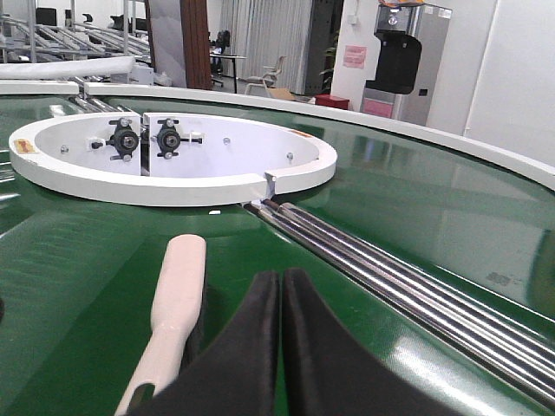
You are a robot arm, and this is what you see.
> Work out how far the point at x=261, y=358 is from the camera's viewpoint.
~75 millimetres
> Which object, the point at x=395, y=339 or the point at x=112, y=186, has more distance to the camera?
the point at x=112, y=186
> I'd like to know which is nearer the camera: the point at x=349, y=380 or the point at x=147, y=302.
the point at x=349, y=380
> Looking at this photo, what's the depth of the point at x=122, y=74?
~1874 millimetres
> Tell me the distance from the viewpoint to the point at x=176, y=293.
~339 millimetres
